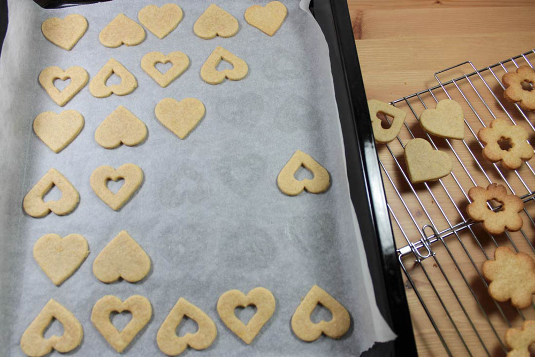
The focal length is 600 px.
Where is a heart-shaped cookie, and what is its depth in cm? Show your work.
Position in the image: (120, 306)
Edge pixels: (96, 328), (151, 306)
Size in pixels = √((151 − 96)² + (328 − 306)²) = 59 px
True size ≈ 5.3 cm
Depth = focal length × true size / size in pixels = 600 × 5.3 / 59 = 53.9 cm
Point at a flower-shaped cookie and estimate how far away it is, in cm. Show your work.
Position in the image: (493, 217)
Edge pixels: (468, 194), (521, 223)
Size in pixels = √((521 − 468)² + (223 − 194)²) = 60 px
True size ≈ 6.0 cm
Depth = focal length × true size / size in pixels = 600 × 6.0 / 60 = 60.0 cm
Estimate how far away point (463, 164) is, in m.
0.627
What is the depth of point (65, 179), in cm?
58.6
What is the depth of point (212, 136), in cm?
60.9
